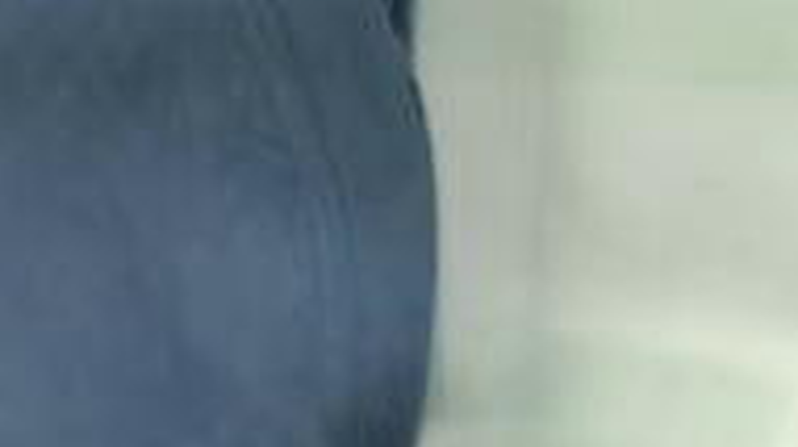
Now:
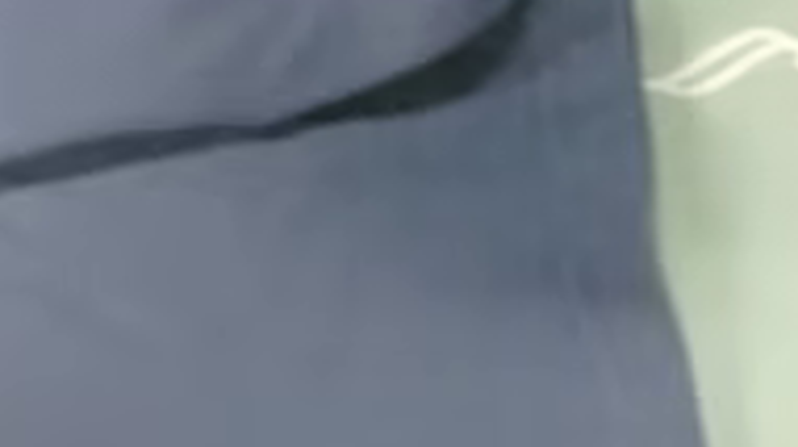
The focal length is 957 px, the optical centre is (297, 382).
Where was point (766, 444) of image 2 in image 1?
out of view
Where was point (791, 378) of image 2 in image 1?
out of view
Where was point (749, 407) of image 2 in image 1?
out of view
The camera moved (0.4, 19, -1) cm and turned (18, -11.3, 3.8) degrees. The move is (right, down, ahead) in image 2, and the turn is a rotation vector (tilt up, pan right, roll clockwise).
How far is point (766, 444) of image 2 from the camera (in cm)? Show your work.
In image 1: out of view, so can't triangulate
Depth ≈ 20.4 cm
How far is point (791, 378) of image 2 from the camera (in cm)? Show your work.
In image 1: out of view, so can't triangulate
Depth ≈ 19.8 cm
